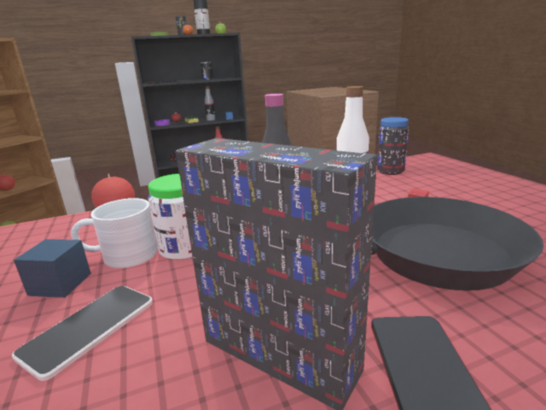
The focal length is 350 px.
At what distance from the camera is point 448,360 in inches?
13.55

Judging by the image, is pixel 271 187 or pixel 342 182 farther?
pixel 271 187

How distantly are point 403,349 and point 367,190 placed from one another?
197mm

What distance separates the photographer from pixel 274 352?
331 mm

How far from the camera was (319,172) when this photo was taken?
23.6cm

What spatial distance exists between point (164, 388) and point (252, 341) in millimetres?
96

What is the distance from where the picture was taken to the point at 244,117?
2536mm

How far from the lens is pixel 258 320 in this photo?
1.074 ft

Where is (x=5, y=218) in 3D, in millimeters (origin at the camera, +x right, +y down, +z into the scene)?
(-1353, 67, 1792)

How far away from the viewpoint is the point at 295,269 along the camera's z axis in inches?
10.98

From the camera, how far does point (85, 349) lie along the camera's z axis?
38.5cm

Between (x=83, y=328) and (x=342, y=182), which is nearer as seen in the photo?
(x=342, y=182)

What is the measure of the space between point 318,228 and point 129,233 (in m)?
0.375

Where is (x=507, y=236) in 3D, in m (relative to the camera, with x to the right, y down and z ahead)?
(0.356, 0.047, 0.538)

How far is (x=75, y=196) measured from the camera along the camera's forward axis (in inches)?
94.84

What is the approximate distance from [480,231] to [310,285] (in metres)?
0.433

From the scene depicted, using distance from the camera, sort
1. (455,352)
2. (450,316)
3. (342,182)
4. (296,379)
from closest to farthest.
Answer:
1. (342,182)
2. (296,379)
3. (455,352)
4. (450,316)

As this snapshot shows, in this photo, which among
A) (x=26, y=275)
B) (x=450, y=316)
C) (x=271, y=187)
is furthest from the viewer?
(x=26, y=275)

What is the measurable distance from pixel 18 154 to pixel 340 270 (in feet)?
6.797

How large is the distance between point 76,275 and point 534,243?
0.637 metres

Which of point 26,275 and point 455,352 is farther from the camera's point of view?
point 26,275

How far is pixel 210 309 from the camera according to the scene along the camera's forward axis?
1.203ft

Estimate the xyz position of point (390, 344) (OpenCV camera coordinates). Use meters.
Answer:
(0.121, 0.144, 0.366)
